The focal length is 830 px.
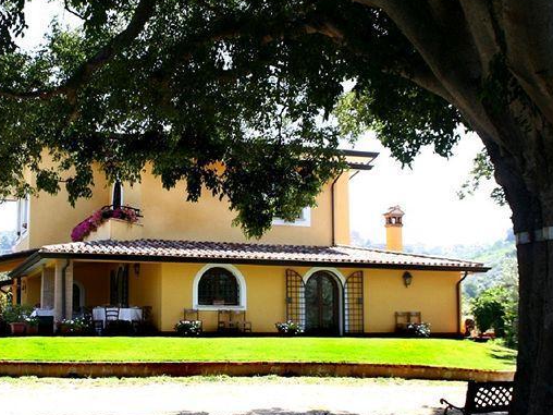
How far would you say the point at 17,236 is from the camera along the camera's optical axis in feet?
112

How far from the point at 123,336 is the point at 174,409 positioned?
10.3 metres

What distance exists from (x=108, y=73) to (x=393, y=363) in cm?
1006

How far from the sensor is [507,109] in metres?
7.44

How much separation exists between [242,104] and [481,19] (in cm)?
624

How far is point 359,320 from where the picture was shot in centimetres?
2695

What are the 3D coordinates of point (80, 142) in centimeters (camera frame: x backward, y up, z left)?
(-1301, 105, 315)

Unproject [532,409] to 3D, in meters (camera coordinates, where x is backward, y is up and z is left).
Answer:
(-7.06, -1.66, -2.10)

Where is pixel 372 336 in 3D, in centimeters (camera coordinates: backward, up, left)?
(-2630, -401, -298)

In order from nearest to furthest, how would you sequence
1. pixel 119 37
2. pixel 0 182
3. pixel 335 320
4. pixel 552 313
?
1. pixel 552 313
2. pixel 119 37
3. pixel 0 182
4. pixel 335 320

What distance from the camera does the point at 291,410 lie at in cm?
1271

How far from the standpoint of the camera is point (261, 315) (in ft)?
84.5

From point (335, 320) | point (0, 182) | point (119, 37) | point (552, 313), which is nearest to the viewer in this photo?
point (552, 313)

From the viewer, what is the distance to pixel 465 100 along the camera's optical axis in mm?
7820

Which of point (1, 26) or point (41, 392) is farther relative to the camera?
point (41, 392)

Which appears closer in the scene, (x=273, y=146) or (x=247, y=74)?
(x=247, y=74)

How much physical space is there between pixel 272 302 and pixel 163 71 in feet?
51.4

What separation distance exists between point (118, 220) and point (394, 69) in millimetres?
17876

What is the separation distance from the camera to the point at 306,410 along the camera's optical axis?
12.7 meters

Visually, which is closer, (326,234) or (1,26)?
(1,26)

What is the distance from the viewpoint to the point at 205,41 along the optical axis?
35.9ft

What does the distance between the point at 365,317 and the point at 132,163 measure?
15.2 m

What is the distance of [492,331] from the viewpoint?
30732 mm
